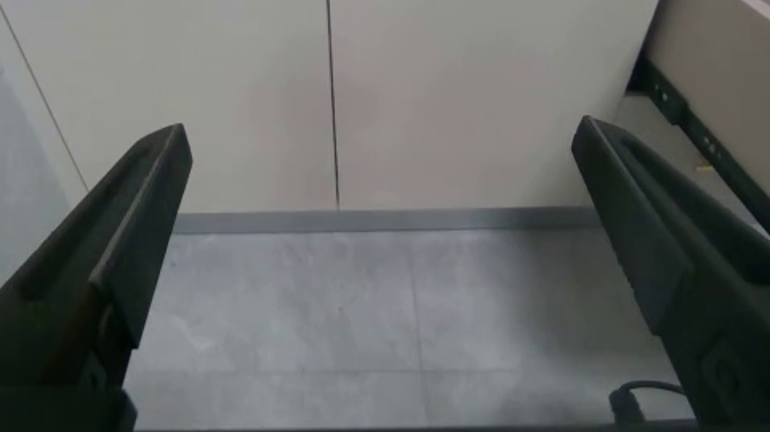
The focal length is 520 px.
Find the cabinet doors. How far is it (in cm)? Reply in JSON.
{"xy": [476, 12], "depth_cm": 65.9}
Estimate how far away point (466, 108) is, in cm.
76.3
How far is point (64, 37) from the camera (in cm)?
66.7
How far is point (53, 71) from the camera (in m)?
0.698
